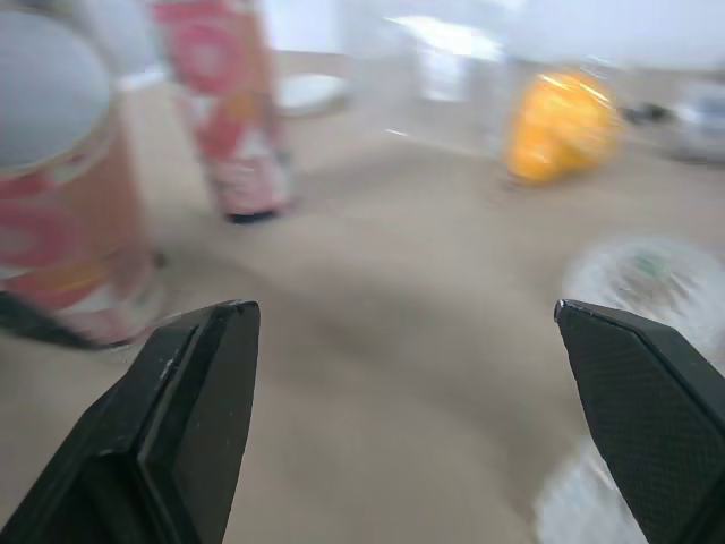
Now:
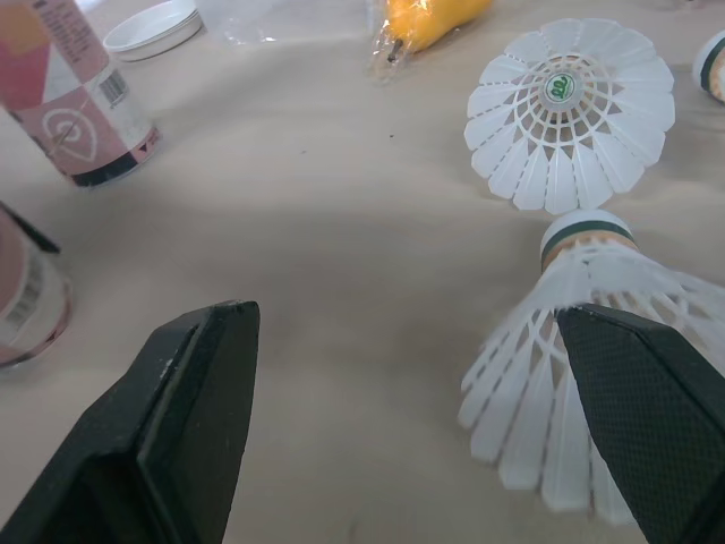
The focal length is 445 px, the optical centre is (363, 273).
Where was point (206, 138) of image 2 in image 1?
[346, 208]
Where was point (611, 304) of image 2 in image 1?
hidden
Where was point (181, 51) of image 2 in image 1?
[320, 118]
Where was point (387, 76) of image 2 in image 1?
[500, 198]
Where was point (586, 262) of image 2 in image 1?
hidden
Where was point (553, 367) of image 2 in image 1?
hidden
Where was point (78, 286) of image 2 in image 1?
hidden
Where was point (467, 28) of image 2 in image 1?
[574, 178]
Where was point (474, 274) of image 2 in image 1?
hidden
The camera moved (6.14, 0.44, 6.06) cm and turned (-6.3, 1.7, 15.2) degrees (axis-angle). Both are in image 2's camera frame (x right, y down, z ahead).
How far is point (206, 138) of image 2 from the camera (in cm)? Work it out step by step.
Same point in image 1: (346, 208)
Lens distortion: small
Without the rotation = (346, 208) rotated by (6.3, -1.7, -15.2) degrees = (309, 166)
Disparity in x = 309 − 206 = 103 px
Pixels from centre = 309 − 363 = -54 px
Depth = (focal length × move right − pixels from centre × move ahead) / disparity = (445 × 6.14 − (-54) × 6.06) / 103 = (2732.3 − (-327.24)) / 103 = 3059.54 / 103 = 29.7 cm
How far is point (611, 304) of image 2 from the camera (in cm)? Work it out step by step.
Same point in image 1: hidden, so can't triangulate
Depth by eye ≈ 11.8 cm
